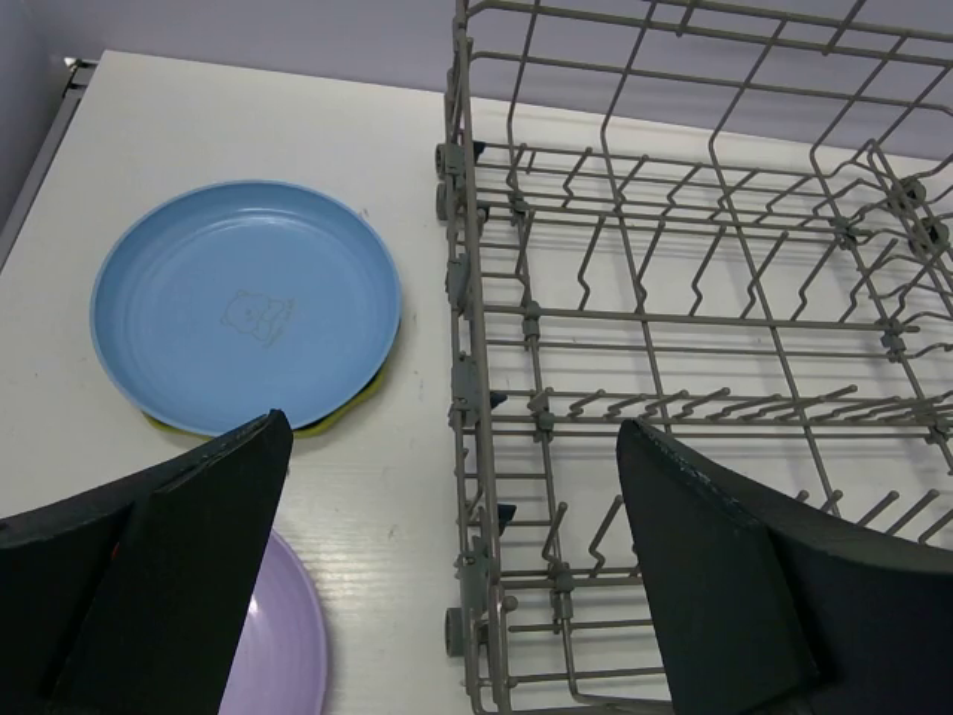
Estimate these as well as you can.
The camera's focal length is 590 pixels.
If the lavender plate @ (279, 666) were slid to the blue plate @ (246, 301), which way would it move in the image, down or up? up
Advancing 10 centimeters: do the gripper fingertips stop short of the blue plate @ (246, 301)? yep
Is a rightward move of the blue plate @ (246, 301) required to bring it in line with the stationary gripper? yep
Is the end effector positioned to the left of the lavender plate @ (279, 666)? nope
